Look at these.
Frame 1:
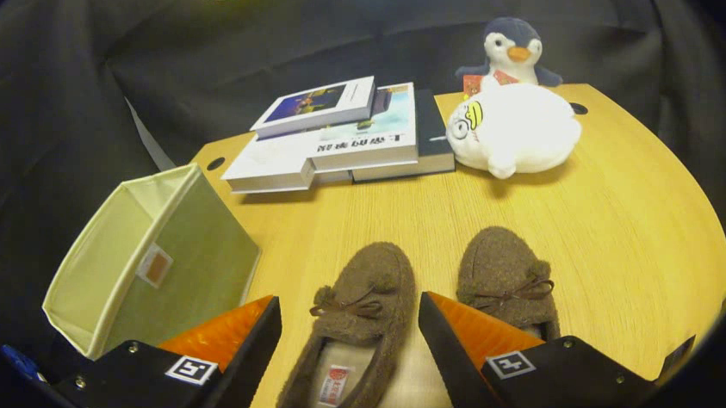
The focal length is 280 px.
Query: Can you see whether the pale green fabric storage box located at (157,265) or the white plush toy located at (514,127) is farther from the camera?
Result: the white plush toy
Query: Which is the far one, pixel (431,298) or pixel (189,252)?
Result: pixel (189,252)
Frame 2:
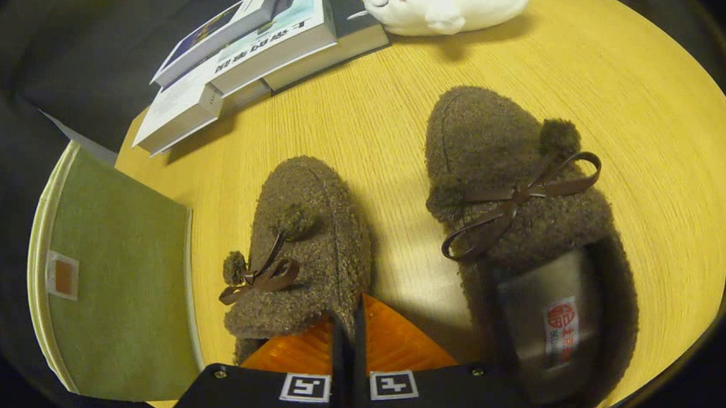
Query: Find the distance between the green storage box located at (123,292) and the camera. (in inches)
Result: 6.6 inches
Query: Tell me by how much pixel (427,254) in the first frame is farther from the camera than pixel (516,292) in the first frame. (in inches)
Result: 5.0 inches
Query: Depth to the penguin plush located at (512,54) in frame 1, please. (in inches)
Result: 13.1 inches
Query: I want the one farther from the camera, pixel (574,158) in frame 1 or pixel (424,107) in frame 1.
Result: pixel (424,107) in frame 1
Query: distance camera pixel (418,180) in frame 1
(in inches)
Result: 16.1 inches
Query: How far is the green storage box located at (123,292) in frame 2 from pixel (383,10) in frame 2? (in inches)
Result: 15.9 inches
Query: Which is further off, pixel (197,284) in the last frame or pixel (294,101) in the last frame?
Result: pixel (294,101) in the last frame
